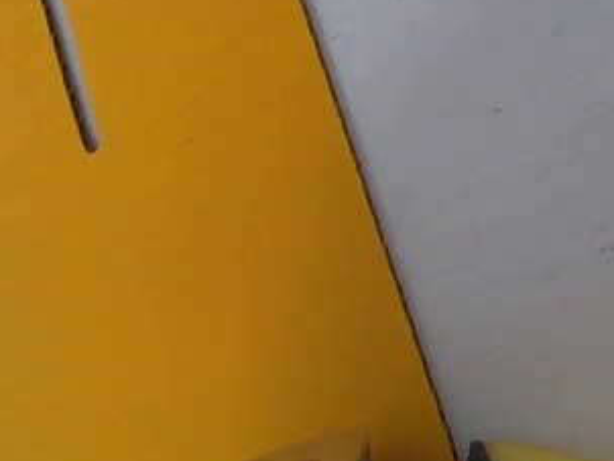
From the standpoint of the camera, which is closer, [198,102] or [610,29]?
[610,29]

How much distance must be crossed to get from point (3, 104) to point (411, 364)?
70 mm

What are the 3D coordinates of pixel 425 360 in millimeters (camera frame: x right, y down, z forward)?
(15, 16, 96)

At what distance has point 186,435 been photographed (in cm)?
10.5

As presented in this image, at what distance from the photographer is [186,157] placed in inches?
4.13

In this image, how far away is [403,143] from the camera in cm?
9.7

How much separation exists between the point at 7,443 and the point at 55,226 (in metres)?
0.032

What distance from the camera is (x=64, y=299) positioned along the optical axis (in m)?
0.114

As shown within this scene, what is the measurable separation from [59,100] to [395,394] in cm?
6.1

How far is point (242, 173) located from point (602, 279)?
0.045 metres

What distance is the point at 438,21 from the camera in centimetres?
9.4

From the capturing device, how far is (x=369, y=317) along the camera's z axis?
0.307 feet

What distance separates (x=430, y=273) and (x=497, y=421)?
1.9 centimetres

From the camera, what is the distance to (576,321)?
0.288ft

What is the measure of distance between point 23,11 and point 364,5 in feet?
0.165

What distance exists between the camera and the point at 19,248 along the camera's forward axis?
4.65 inches

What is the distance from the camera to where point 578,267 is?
87 mm

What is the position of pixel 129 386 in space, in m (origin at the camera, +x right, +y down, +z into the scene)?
(-0.023, 0.020, 0.109)

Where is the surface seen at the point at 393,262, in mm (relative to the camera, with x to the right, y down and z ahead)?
(11, 4, 96)

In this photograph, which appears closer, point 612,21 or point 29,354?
point 612,21
